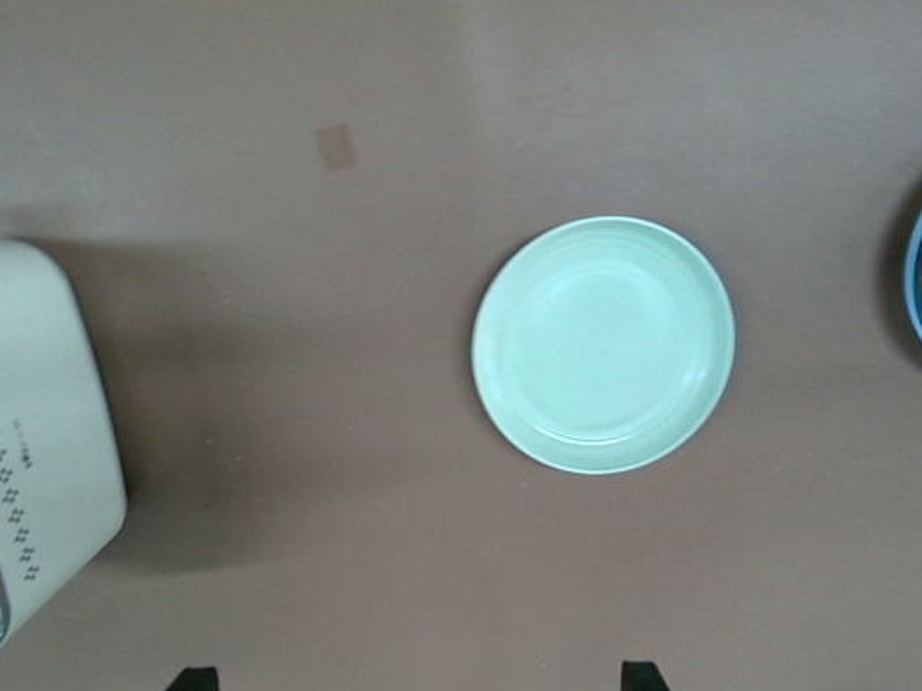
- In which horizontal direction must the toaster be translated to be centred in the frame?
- right
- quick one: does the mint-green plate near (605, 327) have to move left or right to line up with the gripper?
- left
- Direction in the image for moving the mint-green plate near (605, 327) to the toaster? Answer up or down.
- down
